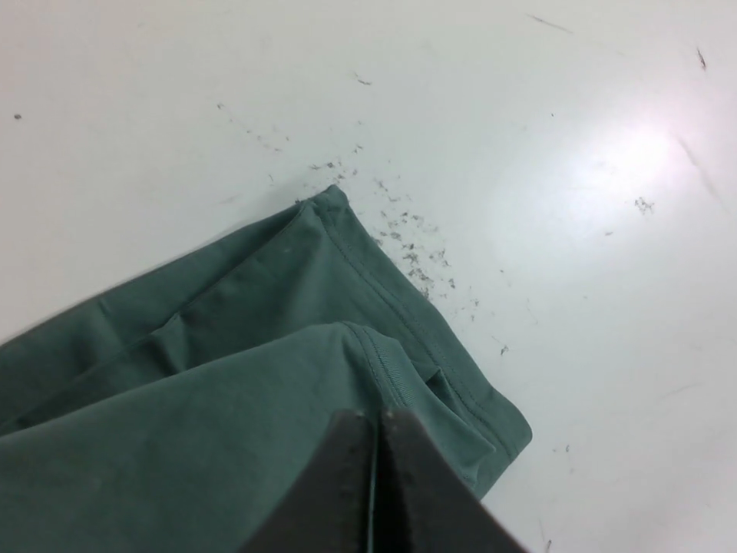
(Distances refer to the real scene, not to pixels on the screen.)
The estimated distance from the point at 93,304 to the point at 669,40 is 512 mm.
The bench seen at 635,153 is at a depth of 537 mm.
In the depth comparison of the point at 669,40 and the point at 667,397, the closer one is the point at 667,397.
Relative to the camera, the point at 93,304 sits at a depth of 371 mm.
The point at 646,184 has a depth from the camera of 528 mm.
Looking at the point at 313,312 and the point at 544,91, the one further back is the point at 544,91.
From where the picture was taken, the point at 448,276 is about 445 mm away.
